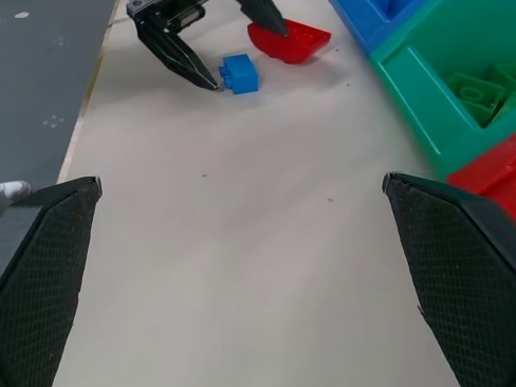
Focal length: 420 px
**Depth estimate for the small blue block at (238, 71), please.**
306 millimeters from the camera.

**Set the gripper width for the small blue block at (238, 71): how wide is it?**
Around 26 millimeters, I'd say.

